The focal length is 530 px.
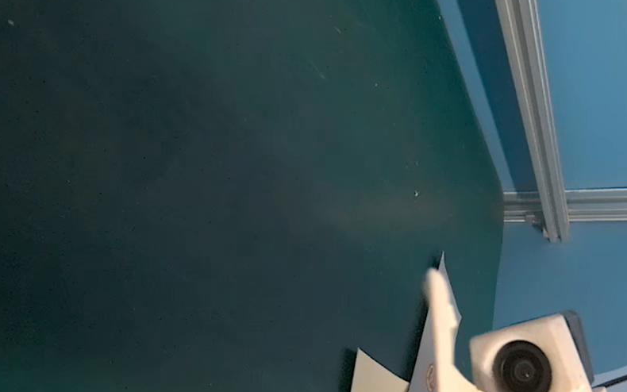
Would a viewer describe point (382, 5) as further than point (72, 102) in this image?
Yes

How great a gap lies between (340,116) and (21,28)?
0.19 meters

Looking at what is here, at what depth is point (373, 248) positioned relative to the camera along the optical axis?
392 mm

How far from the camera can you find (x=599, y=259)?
70.0 centimetres

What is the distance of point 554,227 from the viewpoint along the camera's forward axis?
2.384 ft

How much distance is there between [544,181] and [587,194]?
0.12 metres

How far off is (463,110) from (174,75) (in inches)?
16.07

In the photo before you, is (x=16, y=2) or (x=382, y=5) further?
(x=382, y=5)

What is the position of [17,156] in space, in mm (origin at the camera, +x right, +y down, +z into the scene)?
(-84, -7, 194)

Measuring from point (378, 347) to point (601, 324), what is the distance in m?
0.45

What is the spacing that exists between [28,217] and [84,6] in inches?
2.72

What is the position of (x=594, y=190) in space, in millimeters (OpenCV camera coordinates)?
(403, -15, 723)

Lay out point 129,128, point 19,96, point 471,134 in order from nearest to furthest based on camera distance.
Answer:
point 19,96 < point 129,128 < point 471,134

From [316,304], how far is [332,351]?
0.04 meters

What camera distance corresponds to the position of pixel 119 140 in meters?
0.22

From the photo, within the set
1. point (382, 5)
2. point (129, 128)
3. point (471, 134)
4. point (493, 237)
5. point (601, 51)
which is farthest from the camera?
point (493, 237)

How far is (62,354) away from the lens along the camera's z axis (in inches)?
7.72

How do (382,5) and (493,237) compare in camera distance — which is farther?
(493,237)

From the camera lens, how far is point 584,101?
607 millimetres

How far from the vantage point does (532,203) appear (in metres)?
0.76

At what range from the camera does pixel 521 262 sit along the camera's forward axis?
750 mm

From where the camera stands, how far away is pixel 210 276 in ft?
0.83

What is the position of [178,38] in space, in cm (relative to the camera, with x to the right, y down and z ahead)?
(-4.8, -5.5, 25.4)
